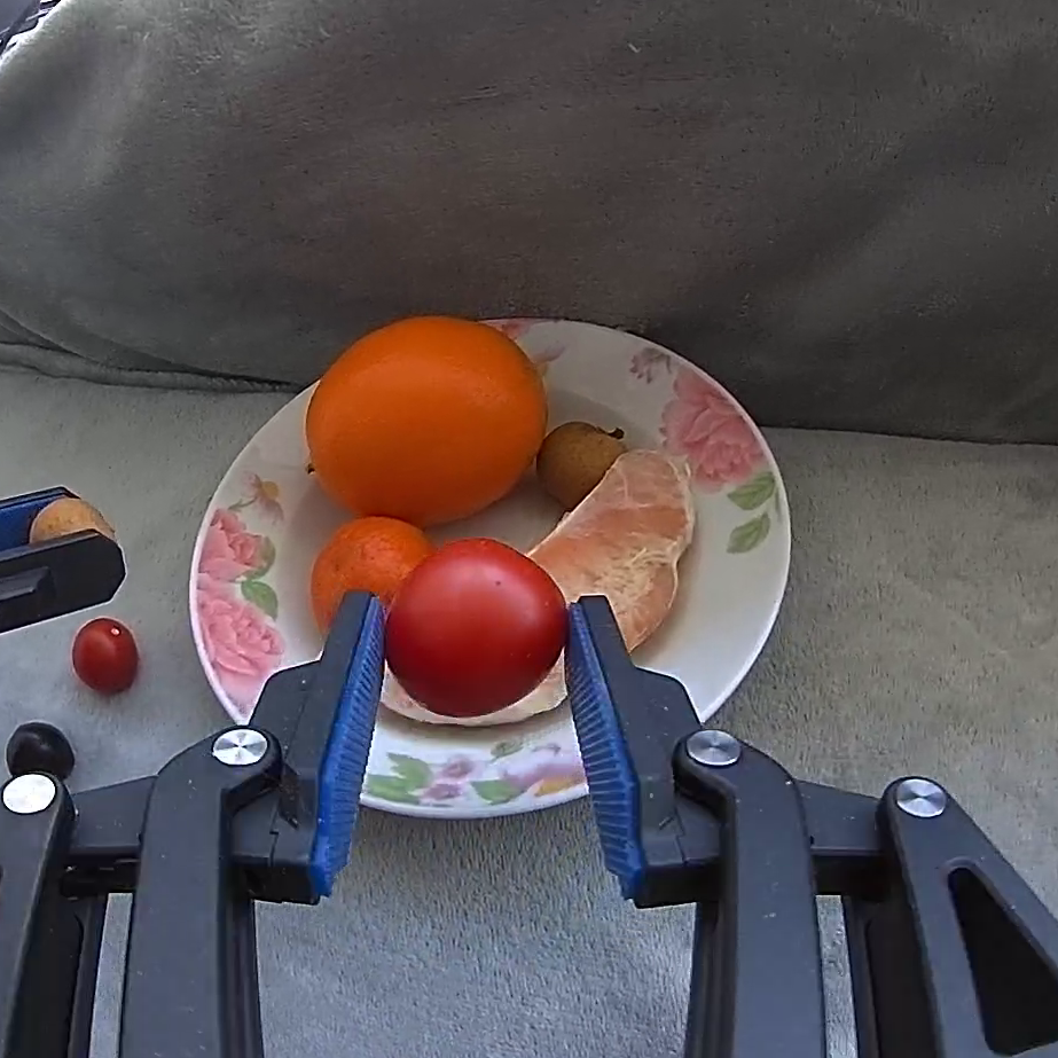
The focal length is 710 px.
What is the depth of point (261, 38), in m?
0.185
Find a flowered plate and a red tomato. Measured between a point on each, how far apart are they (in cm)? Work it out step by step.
Flowered plate: at (267, 520), depth ≈ 23.0 cm
Red tomato: at (477, 619), depth ≈ 11.3 cm
Gap across the image ≈ 6.8 cm
Depth gap = 23.0 - 11.3 = 11.7 cm
Total distance = √(gap across the image² + depth gap²) = √(6.8² + 11.7²) = 13.5 cm
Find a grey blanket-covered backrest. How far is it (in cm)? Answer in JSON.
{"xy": [923, 153], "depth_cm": 15.3}
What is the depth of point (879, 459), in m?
0.222
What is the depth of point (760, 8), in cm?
14.5
